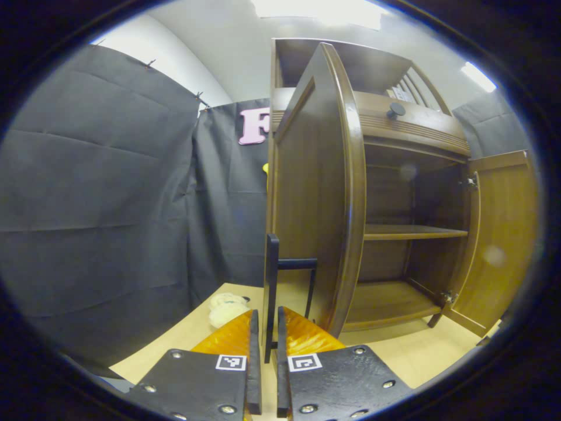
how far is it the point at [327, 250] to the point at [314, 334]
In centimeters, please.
5.1 centimeters.
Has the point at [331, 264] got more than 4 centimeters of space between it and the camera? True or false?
True.
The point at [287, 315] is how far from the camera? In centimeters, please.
9.1 centimeters.
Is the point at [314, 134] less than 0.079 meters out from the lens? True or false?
False.
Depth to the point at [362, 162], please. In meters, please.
0.081 meters.
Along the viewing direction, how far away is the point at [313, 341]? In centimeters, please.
6.5 centimeters.
